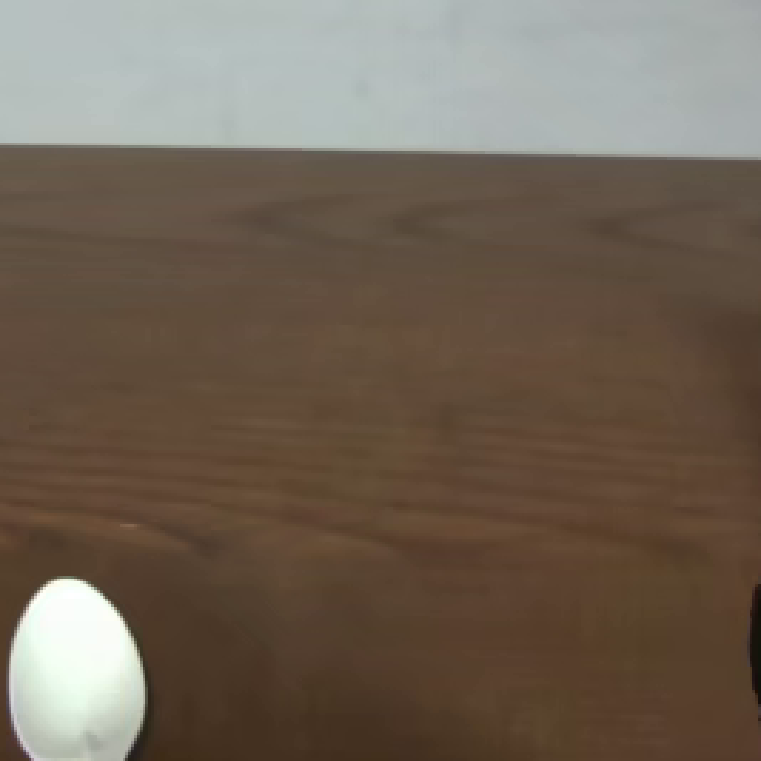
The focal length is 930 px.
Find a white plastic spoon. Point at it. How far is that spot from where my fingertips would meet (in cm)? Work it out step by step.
Where the fingertips would meet: pixel (298, 621), depth ≈ 9.5 cm
White plastic spoon: pixel (78, 665), depth ≈ 27.0 cm
Ahead = object depth − fingertip depth = 27.0 − 9.5 = 17.5 cm
Right of the fingertips ≈ -6.6 cm
Down from the fingertips ≈ 7.5 cm
Distance = √(ahead² + right² + down²) = √(17.5² + (-6.6)² + 7.5²) = 20.2 cm
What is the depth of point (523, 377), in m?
0.408
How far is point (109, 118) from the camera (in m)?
0.615
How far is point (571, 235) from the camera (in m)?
0.522
